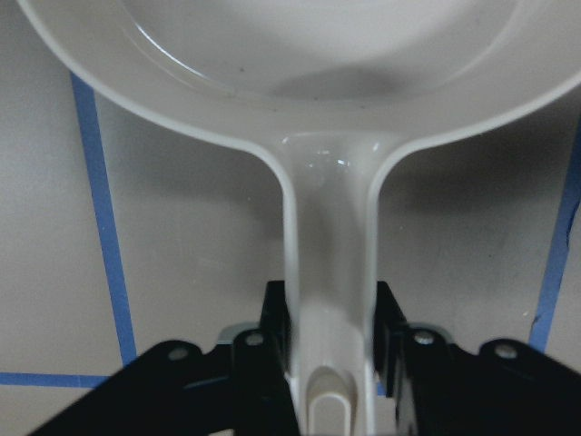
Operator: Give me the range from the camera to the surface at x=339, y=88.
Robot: around 195 mm
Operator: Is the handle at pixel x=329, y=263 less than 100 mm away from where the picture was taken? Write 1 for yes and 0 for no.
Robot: 0
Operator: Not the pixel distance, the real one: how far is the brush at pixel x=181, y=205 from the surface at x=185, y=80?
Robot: This photo doesn't show any brush.
